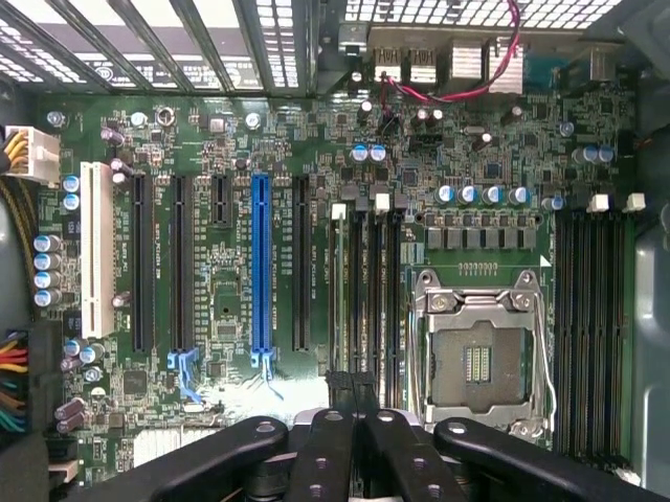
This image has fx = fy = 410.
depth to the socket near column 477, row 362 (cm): 22
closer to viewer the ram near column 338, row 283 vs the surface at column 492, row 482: surface at column 492, row 482
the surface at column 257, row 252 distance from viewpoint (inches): 8
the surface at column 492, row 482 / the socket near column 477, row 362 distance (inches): 5
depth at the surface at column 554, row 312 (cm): 23
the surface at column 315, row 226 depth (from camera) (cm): 22
